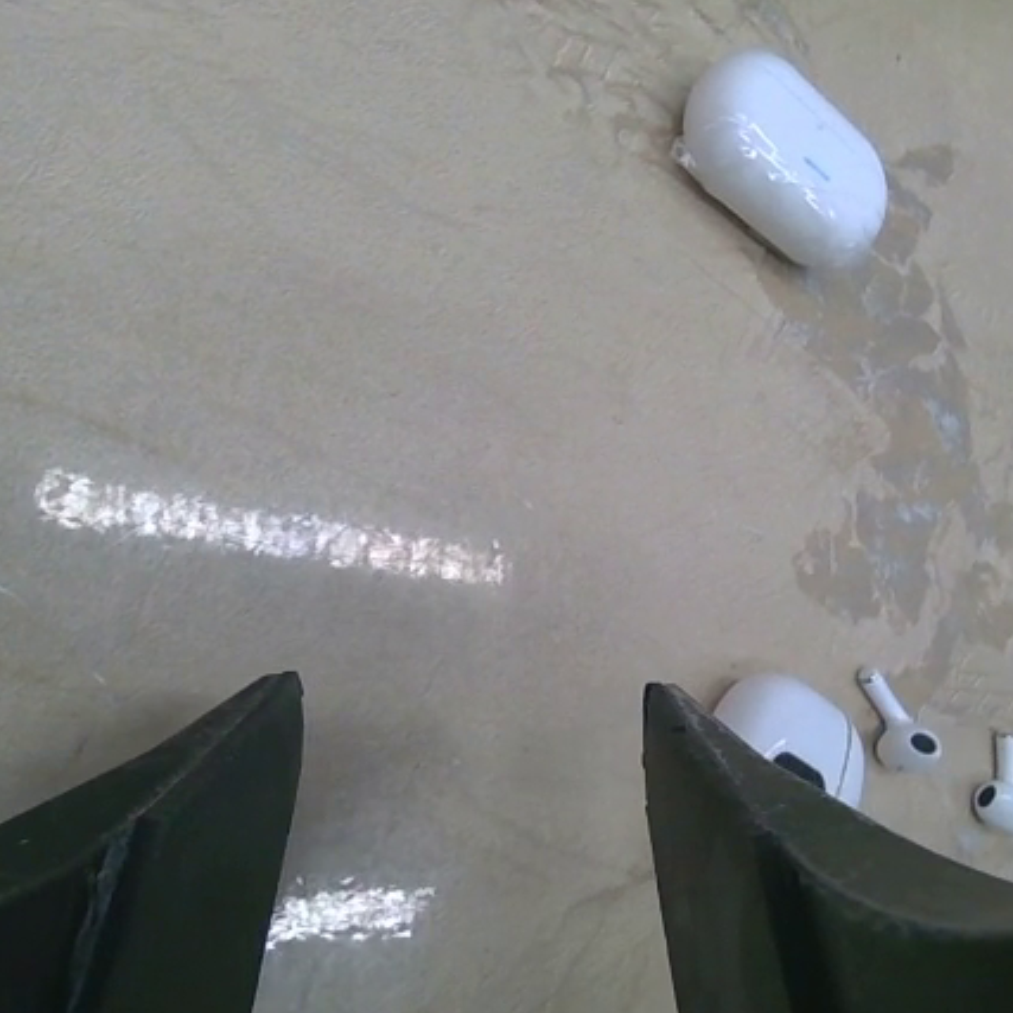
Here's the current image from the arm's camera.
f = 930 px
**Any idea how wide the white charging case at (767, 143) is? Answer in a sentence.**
From the image, the width of the white charging case at (767, 143) is estimated at 3.8 cm.

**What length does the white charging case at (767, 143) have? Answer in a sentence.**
The actual length of the white charging case at (767, 143) is close to 6.5 cm.

